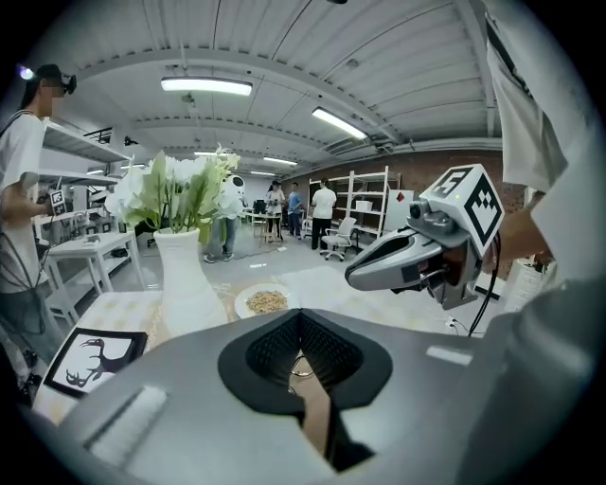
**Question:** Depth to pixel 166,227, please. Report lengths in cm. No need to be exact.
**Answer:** roughly 14 cm

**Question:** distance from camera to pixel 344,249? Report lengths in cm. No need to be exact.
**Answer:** roughly 312 cm

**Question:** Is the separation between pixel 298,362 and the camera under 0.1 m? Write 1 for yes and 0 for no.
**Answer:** 0

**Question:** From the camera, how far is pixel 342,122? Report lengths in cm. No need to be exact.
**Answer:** roughly 206 cm

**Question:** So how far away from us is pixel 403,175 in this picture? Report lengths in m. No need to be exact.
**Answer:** roughly 2.84 m

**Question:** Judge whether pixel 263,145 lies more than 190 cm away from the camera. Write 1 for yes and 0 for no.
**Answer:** 1

